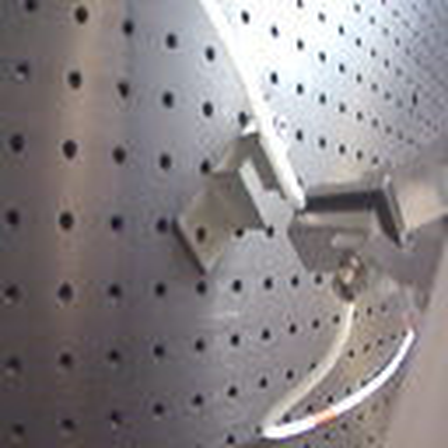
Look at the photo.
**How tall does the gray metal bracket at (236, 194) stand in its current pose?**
~2.9 centimetres

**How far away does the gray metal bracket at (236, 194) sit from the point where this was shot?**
~19.0 centimetres

